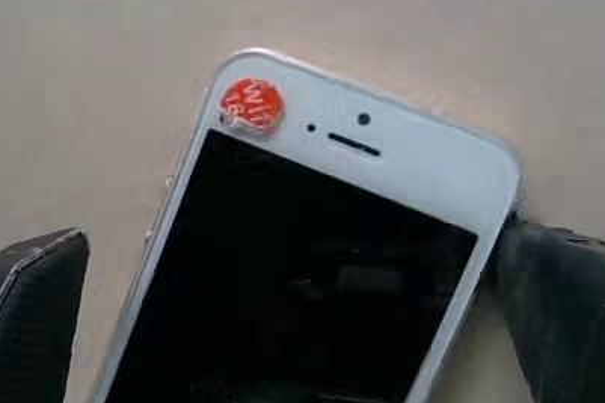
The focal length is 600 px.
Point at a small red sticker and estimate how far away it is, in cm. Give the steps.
Pixel: (251, 103)
Opposite edges: (222, 97), (284, 112)
Size in pixels = √((284 - 222)² + (112 - 97)²) = 64 px
True size ≈ 1.2 cm
Distance = focal length × true size / size in pixels = 600 × 1.2 / 64 = 11.2 cm
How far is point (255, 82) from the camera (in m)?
0.11
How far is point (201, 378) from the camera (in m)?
0.11
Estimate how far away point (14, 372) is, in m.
0.07
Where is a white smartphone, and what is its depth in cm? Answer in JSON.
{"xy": [308, 335], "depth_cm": 10.4}
